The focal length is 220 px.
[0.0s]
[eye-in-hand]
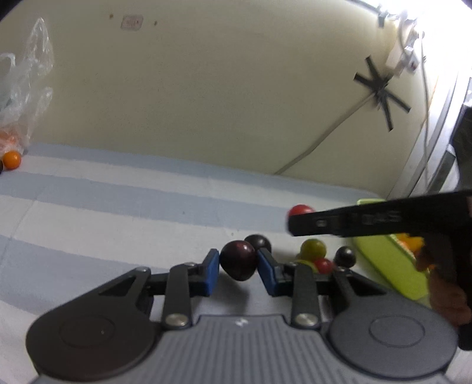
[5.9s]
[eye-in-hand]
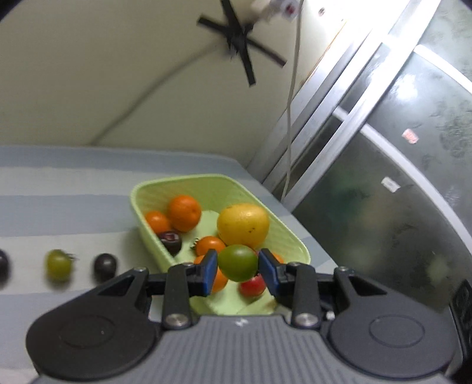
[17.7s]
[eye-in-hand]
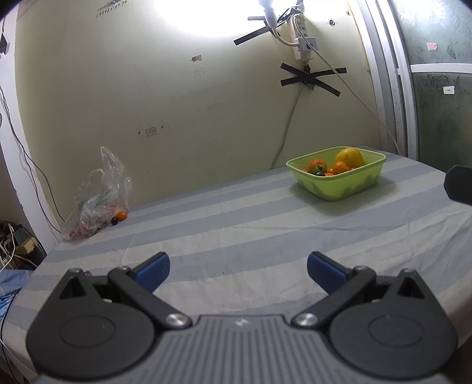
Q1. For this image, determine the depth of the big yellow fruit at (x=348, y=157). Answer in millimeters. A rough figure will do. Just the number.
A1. 409

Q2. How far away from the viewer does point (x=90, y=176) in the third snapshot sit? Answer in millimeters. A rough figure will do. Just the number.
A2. 582

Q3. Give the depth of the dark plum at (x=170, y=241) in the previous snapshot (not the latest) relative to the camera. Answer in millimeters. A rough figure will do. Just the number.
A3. 191

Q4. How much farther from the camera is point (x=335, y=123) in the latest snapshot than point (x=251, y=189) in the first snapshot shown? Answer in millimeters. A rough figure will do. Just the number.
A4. 303

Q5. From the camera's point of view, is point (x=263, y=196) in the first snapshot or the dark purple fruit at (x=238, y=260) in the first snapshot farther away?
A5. point (x=263, y=196) in the first snapshot

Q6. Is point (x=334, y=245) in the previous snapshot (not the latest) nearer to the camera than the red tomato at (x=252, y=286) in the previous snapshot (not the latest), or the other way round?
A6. red tomato at (x=252, y=286) in the previous snapshot (not the latest)

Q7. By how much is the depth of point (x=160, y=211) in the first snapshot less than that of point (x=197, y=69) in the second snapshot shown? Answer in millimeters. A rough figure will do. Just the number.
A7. 113

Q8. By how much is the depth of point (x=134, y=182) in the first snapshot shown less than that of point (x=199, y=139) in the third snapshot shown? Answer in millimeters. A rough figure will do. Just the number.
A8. 385

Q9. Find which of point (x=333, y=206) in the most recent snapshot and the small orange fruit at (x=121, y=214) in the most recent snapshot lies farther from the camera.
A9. small orange fruit at (x=121, y=214) in the most recent snapshot

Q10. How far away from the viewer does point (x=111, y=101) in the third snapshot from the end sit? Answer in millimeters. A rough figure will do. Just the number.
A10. 282

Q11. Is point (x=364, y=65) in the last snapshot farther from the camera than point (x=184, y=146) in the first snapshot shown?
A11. yep

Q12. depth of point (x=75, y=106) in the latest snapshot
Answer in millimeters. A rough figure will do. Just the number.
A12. 546

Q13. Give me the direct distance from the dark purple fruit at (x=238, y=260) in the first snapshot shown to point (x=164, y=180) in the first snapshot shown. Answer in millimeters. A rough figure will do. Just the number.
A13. 190

